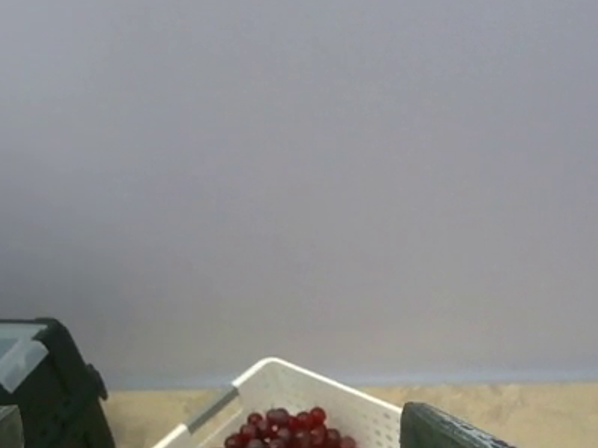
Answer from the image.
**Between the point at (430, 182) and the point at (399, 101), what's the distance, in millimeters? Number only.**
97

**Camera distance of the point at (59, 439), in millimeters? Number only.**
693

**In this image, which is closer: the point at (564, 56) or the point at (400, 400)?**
point at (564, 56)

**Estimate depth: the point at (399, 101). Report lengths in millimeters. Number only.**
703

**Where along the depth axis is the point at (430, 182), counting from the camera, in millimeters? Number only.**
738

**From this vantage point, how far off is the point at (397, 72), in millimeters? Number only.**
691

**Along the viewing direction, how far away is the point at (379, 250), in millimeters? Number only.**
786

